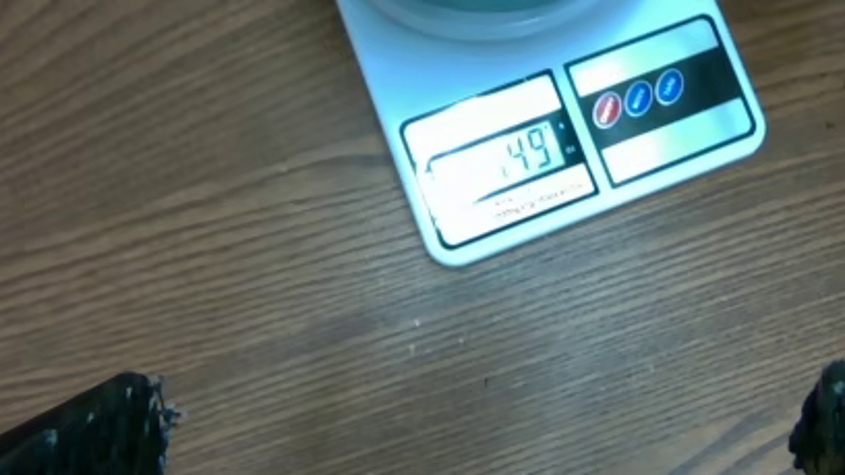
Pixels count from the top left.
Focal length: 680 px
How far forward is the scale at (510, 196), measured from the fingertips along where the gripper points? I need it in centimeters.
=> Around 17.3 centimeters forward.
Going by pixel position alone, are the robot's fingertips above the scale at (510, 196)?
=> No.
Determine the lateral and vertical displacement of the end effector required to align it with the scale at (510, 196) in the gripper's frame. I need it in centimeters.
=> It's 0.8 centimeters right and 5.6 centimeters down in the gripper's frame.
